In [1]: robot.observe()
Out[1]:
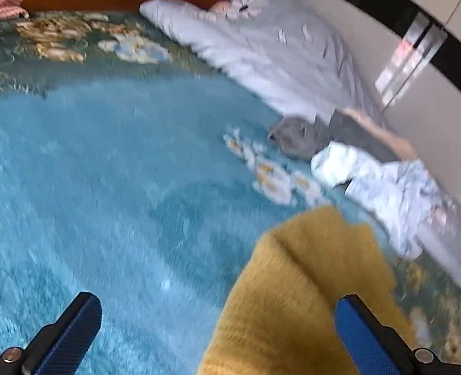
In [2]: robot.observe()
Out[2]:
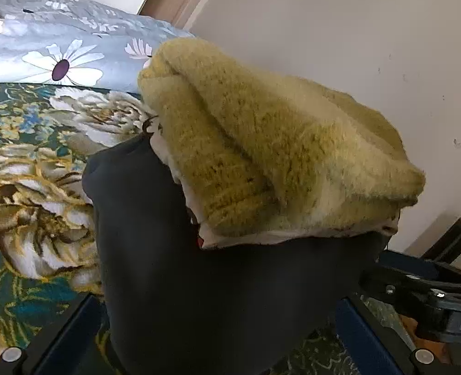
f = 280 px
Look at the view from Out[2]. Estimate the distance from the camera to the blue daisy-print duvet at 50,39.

Around 42.3 cm.

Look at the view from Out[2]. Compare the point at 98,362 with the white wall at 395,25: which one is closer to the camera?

It looks like the point at 98,362 is nearer.

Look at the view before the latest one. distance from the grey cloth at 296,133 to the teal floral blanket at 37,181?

It's about 44.7 cm.

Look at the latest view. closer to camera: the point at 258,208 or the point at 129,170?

Going with the point at 258,208.

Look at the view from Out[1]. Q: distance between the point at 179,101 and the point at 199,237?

Estimated: 32.0 cm.

